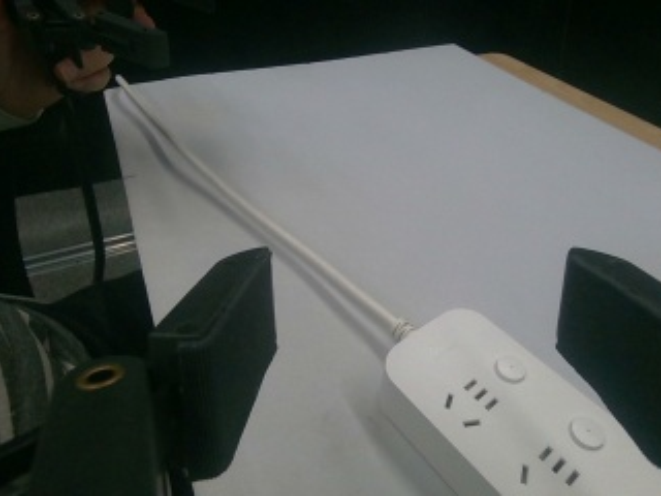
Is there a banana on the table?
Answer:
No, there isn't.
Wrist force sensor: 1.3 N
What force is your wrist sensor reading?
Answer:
My wrist force sensor reads 1.3 N.
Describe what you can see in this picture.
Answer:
A white object with sockets and round buttons sits between two dark gripper fingers, with its cable running across a pale tabletop toward a hand at the upper left.
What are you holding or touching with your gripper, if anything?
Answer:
My gripper is open and doesn't appear to be holding anything.
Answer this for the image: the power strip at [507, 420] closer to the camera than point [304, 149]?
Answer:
Yes.
